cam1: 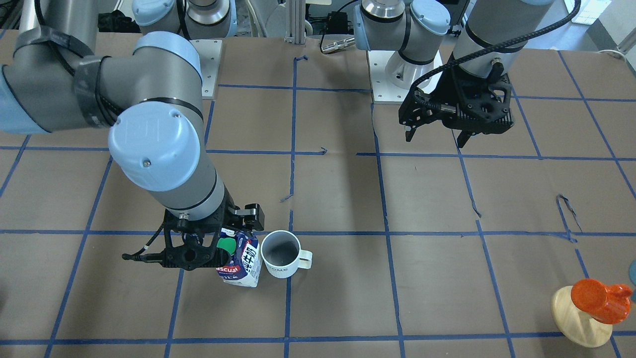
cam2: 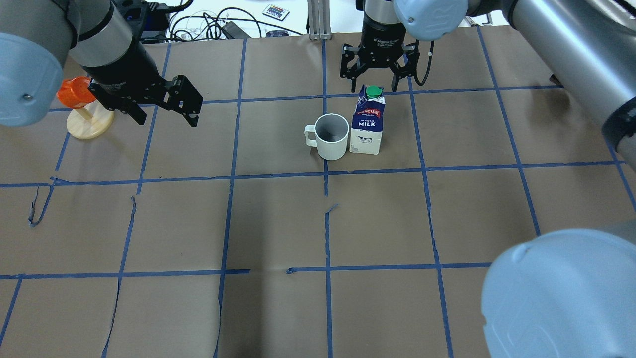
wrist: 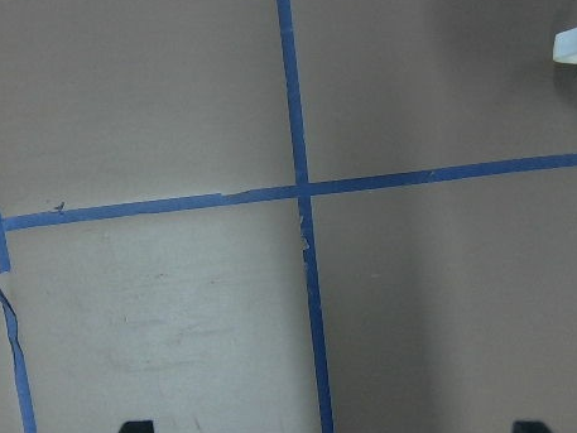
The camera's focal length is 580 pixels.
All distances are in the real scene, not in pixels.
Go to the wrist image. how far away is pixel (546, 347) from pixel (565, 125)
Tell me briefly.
That's roughly 17.8 centimetres.
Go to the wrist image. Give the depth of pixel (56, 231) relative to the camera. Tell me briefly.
45.4 centimetres from the camera.
